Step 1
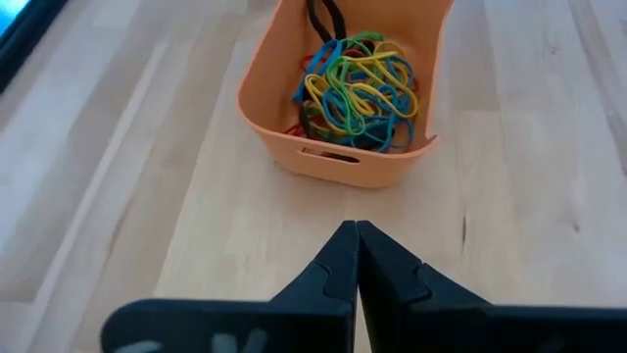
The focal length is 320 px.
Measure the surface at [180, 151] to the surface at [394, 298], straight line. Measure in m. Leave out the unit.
0.280
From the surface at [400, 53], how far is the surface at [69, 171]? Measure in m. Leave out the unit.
0.346
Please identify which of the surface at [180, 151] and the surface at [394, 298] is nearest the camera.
surface at [394, 298]
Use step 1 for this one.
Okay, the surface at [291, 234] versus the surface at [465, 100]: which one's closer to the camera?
surface at [291, 234]
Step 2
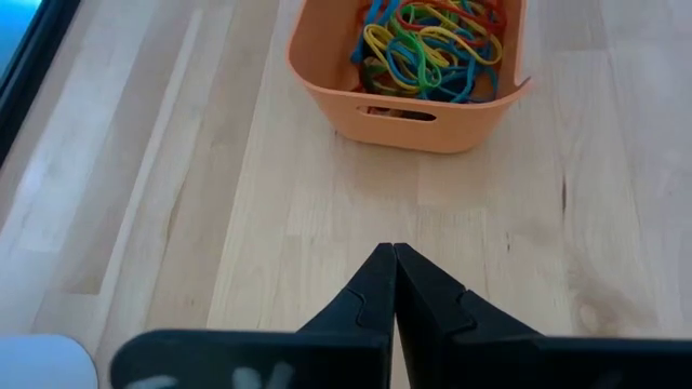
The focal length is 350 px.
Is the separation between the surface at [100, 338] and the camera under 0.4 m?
Yep
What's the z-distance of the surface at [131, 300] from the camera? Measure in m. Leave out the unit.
0.255
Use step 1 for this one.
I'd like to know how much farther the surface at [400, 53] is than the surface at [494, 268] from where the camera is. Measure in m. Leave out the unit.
0.094
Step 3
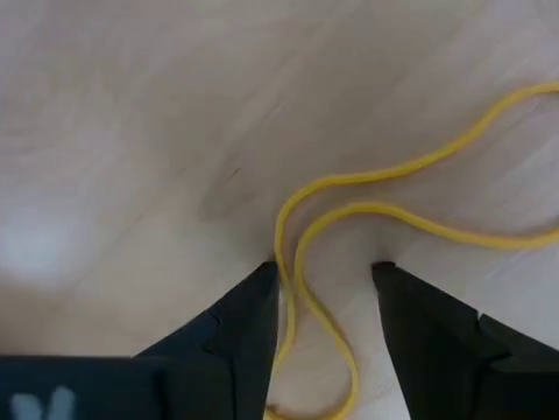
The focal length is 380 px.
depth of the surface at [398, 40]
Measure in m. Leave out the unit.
0.082
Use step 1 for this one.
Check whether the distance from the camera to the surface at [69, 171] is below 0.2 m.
Nope
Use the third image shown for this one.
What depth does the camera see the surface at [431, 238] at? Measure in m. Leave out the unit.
0.097
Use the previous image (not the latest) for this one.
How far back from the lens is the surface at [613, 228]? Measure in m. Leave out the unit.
0.222
